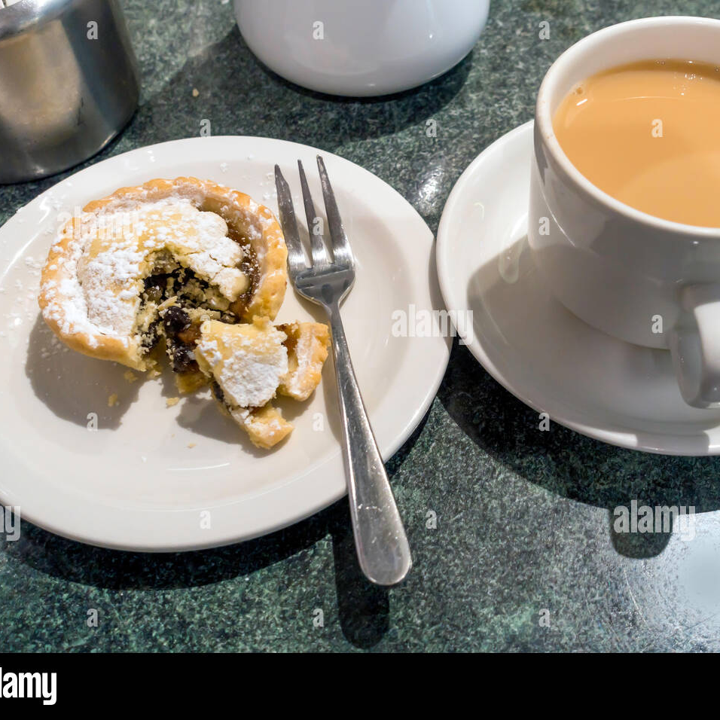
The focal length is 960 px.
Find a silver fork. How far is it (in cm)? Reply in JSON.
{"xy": [358, 431], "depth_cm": 29.6}
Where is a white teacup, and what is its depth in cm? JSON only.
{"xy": [669, 254], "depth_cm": 26.5}
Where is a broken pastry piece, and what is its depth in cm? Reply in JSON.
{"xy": [261, 370], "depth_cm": 30.5}
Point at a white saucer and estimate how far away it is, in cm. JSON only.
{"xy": [624, 370], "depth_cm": 31.4}
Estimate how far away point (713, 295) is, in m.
0.269
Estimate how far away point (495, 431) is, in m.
0.323
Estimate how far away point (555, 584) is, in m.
0.298
